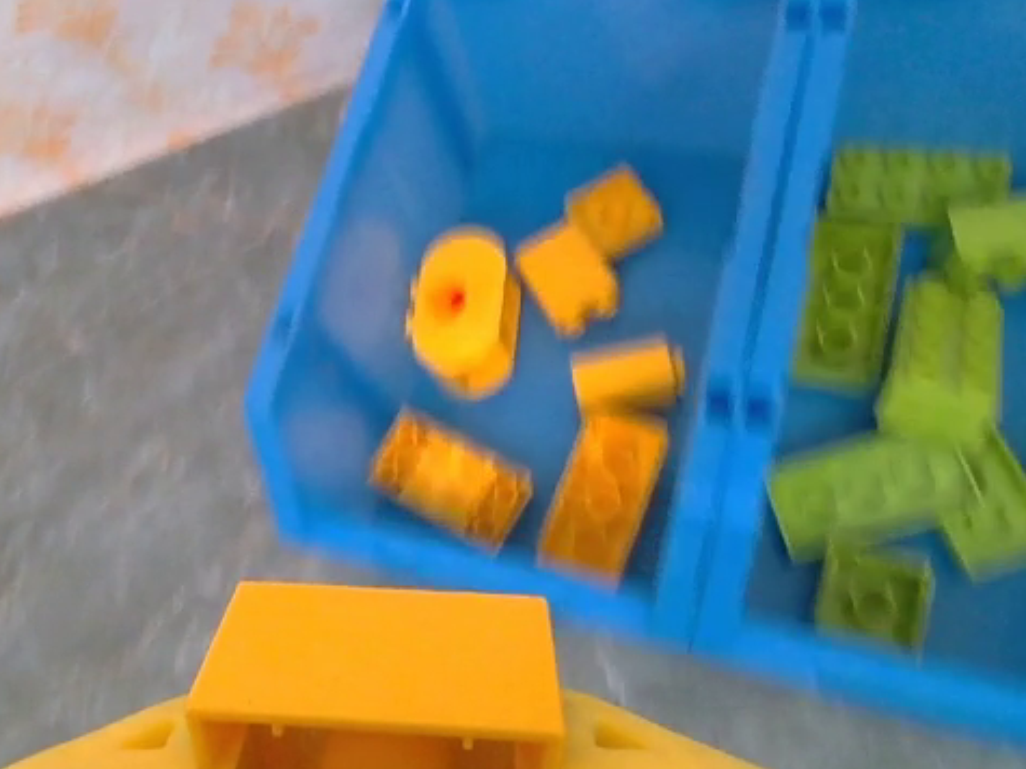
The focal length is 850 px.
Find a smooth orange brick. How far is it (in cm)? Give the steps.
Location: (379, 726)
Edge pixels: (199, 765), (558, 765)
Span in pixels = 558 - 199 = 359 px
Real span ~ 3.0 cm
Depth = focal length * real span / span in pixels = 850 * 3.0 / 359 = 7.1 cm
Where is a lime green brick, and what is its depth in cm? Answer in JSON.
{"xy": [940, 392], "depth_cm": 28.2}
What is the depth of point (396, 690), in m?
0.074
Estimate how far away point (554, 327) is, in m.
0.377
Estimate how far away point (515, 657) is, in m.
0.078
